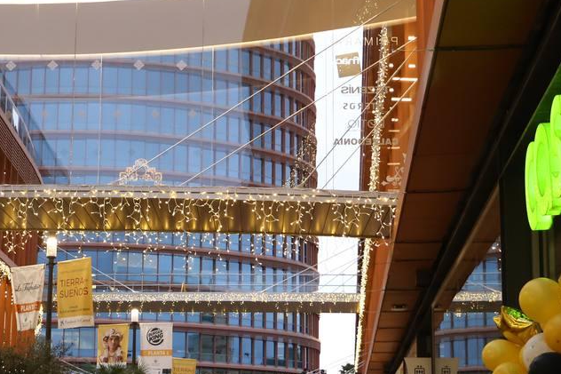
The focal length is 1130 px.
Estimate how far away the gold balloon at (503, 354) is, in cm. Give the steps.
Edges: (481, 354), (520, 354)
Physical span ≈ 23.0 cm
Span in pixels = 520 - 481 = 39 px
Depth = focal length × physical span / span in pixels = 1130 × 23.0 / 39 = 666.4 cm
